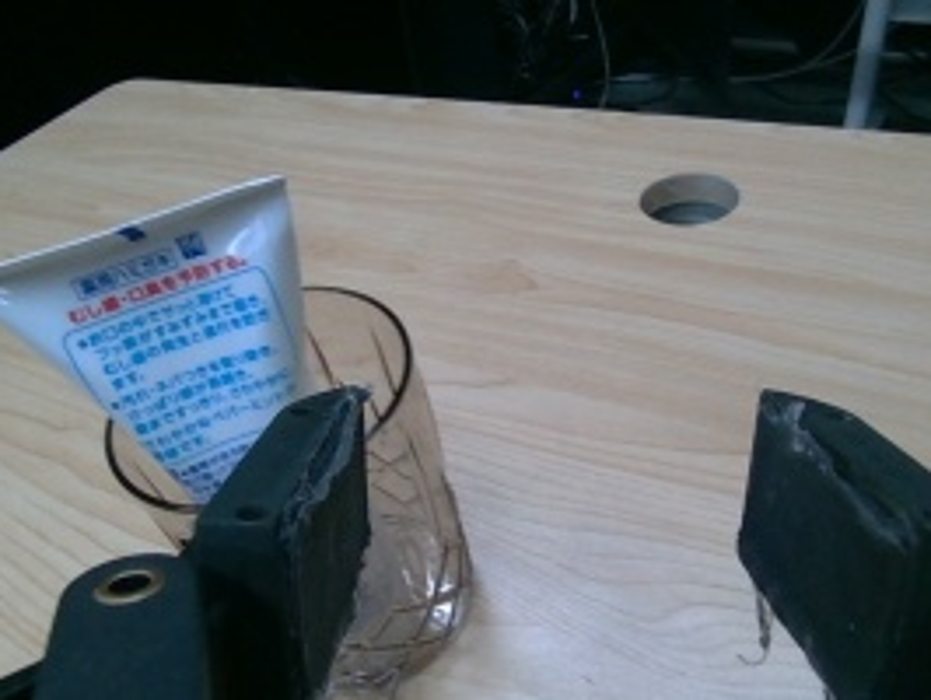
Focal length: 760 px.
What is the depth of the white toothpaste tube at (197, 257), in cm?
14.8
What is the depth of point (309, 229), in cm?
43.4
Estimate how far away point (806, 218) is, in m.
0.361
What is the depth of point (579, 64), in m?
1.867
